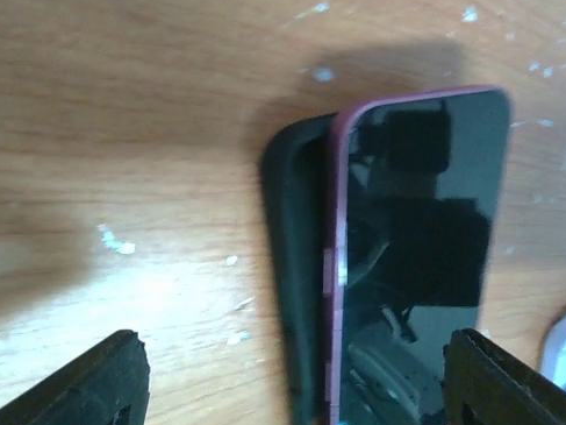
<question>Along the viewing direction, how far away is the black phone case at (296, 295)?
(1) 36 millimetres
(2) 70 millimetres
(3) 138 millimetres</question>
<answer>3</answer>
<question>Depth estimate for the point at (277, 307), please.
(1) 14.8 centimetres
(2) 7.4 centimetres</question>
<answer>1</answer>
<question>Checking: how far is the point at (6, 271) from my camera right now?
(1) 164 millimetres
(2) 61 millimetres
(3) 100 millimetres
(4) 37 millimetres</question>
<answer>3</answer>
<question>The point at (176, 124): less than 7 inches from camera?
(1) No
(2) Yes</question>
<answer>2</answer>
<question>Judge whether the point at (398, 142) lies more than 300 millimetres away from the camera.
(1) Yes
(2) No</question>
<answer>2</answer>
